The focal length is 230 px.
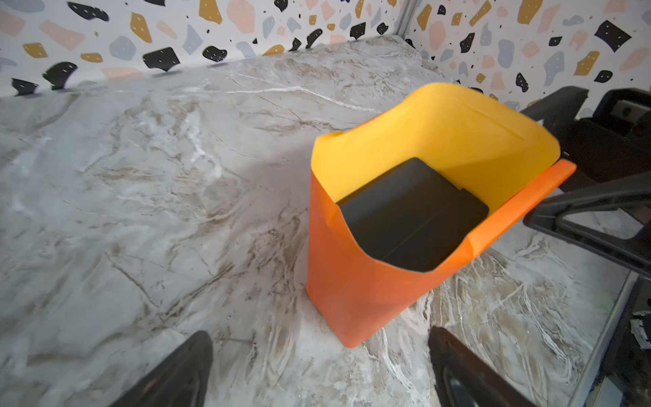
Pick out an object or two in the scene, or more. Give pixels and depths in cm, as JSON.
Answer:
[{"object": "dark navy cardboard gift box", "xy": [412, 215], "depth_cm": 17.6}]

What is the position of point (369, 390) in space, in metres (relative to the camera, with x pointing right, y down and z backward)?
(0.049, 0.170, -0.232)

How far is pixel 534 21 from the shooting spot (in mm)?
497

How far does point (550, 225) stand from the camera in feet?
0.413

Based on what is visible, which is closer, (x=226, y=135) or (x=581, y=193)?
(x=581, y=193)

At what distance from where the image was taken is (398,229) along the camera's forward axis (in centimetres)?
16.9

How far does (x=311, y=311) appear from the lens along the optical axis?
0.259 m

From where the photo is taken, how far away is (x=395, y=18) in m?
0.688

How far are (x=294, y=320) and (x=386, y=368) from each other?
11.0 cm

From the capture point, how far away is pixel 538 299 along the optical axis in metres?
0.317

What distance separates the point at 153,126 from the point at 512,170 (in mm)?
450

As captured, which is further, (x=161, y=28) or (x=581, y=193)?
(x=161, y=28)

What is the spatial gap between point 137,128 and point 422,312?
470 mm

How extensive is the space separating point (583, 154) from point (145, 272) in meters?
0.421

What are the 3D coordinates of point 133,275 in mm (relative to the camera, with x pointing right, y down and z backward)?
(-203, 64, -246)

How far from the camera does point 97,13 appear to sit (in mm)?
349

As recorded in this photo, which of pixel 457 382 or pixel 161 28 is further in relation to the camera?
pixel 161 28

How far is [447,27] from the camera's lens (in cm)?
62.6
